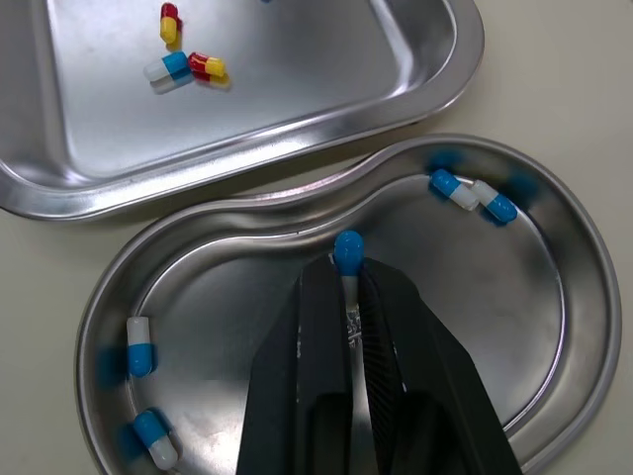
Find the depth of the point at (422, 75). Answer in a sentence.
The estimated depth of the point at (422, 75) from the camera is 0.176 m.
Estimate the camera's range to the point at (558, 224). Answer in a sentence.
In camera coordinates, the point at (558, 224) has a depth of 0.142 m.
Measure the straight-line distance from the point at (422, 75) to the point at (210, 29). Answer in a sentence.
The point at (422, 75) and the point at (210, 29) sit about 0.107 m from each other.
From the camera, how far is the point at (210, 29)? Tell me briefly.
The point at (210, 29) is at a depth of 0.191 m.
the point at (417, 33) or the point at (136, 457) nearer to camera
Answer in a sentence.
In the depth comparison of the point at (417, 33) and the point at (136, 457), the closer one is the point at (136, 457).
